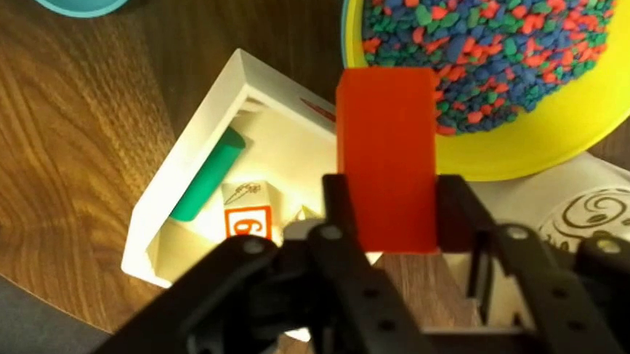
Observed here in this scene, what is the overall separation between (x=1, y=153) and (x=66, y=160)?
0.123 feet

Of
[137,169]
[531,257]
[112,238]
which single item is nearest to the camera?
[531,257]

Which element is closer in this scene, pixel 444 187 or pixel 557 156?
pixel 444 187

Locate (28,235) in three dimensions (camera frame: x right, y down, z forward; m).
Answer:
(-0.191, 0.039, 0.350)

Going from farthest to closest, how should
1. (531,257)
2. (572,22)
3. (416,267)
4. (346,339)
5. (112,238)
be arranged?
1. (416,267)
2. (112,238)
3. (572,22)
4. (531,257)
5. (346,339)

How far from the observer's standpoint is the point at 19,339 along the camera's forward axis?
4.037ft

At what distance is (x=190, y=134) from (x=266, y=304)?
0.209 metres

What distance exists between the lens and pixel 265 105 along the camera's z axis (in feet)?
0.882

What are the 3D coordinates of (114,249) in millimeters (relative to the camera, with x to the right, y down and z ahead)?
(-140, 51, 369)

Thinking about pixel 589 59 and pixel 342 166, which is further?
pixel 589 59

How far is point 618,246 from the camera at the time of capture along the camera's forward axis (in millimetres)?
122

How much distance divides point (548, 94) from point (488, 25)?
0.076 m

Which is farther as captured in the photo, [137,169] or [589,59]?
[137,169]

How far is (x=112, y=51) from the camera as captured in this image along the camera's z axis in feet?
0.984

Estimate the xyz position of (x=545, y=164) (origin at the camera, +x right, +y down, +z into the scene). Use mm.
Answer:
(130, -7, 307)

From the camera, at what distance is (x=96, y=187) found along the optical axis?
0.342 metres

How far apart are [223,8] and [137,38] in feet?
0.172

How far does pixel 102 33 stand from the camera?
294mm

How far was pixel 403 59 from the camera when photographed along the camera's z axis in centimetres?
28.6

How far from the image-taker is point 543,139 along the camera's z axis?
12.38 inches

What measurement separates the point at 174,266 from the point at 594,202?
23.6cm

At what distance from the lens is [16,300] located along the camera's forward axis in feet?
3.884

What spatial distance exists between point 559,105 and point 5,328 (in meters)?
1.292
